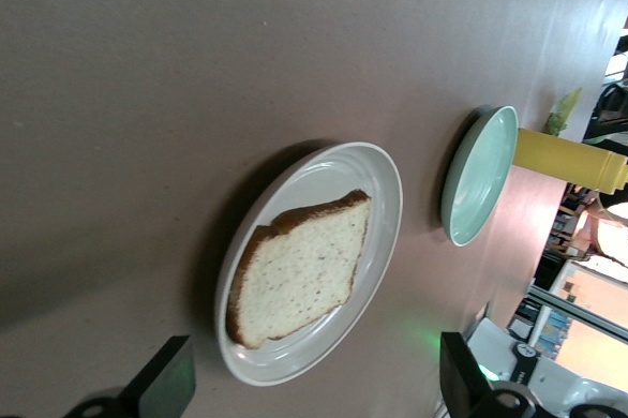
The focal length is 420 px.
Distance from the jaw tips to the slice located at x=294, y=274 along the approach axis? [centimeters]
13.7
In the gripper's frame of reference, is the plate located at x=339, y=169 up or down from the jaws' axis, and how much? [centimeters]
up 6.0
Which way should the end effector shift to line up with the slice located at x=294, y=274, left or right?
left
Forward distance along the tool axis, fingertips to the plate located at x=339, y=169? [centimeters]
16.5
